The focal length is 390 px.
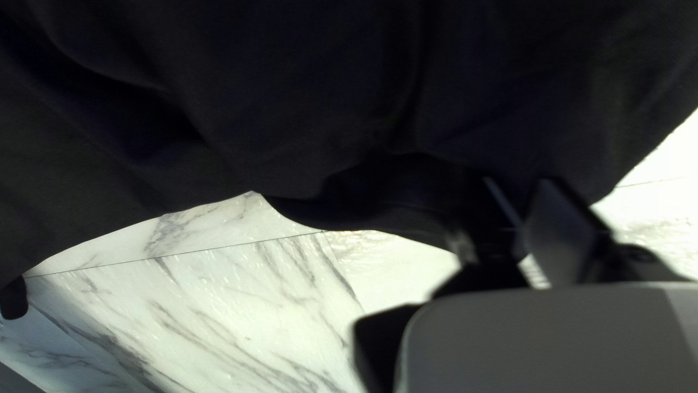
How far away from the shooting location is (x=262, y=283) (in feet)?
0.898

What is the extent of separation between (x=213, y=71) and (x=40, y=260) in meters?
0.236

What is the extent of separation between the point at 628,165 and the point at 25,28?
9.53 inches

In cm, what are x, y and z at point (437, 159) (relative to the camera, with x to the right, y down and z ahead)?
(3.5, -1.9, 16.2)

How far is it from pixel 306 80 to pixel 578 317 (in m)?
0.111

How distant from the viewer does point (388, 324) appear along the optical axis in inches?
4.04

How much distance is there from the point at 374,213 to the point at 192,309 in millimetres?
210

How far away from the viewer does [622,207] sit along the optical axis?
18.5cm

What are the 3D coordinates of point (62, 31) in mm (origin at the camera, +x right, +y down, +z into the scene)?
(-104, -63, 144)

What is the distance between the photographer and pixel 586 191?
15.9 centimetres

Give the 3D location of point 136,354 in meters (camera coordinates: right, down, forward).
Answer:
(-0.205, 0.140, 0.381)

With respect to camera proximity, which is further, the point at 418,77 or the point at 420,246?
the point at 420,246

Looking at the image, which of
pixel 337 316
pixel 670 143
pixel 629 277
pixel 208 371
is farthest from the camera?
pixel 208 371

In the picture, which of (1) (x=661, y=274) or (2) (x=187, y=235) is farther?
(2) (x=187, y=235)

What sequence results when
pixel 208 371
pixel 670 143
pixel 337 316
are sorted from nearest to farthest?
pixel 670 143
pixel 337 316
pixel 208 371

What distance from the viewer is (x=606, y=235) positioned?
0.122 metres

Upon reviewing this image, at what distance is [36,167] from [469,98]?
0.224 meters

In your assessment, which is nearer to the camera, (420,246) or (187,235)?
(420,246)

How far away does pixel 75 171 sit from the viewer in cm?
21.6

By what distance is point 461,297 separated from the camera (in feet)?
0.267

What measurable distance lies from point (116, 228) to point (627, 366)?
0.263 meters

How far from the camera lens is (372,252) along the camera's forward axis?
0.235 metres

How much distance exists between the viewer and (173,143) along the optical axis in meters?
0.173
